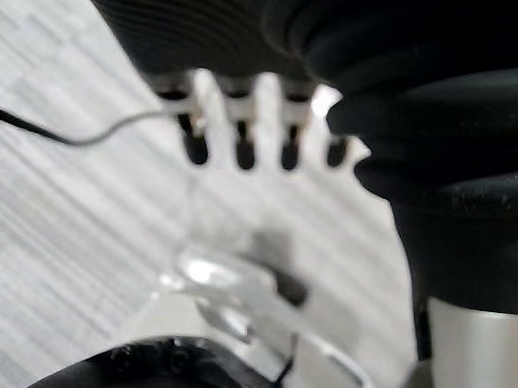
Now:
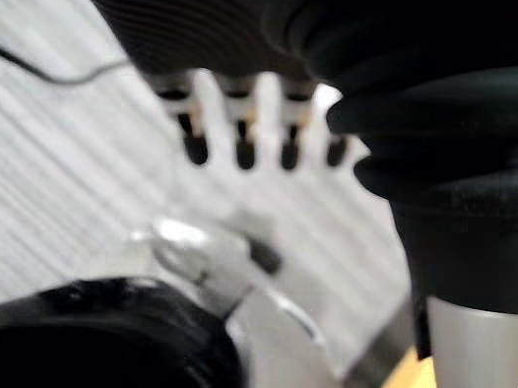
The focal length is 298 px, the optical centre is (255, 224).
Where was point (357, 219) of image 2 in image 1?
[384, 243]
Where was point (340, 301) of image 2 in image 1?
[374, 331]
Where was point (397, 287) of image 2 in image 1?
hidden
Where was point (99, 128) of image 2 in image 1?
[123, 174]
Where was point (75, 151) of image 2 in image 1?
[101, 198]
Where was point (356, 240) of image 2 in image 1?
[384, 265]
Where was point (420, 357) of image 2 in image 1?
on the gripper
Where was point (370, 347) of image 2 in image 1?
[409, 378]
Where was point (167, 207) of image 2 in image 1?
[188, 243]
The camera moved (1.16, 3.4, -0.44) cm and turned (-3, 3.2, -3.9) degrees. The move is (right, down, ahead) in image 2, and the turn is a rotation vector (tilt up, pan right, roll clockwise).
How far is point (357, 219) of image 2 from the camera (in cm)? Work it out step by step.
In image 1: (384, 243)
Lens distortion: small
Corrected for the turn = (384, 243) rotated by (3, -3.2, 3.9) degrees = (363, 235)
Disparity in y = 235 - 219 = 16 px
Pixels from centre = 235 - 224 = 11 px
Depth = (focal length * move down - pixels from centre * move ahead) / disparity = (298 * 3.4 - 11 * (-0.44)) / 16 = (1013.2 - (-4.84)) / 16 = 1018.04 / 16 = 63.6 cm
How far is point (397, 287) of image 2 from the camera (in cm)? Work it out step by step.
In image 1: hidden, so can't triangulate
Depth ≈ 65.4 cm
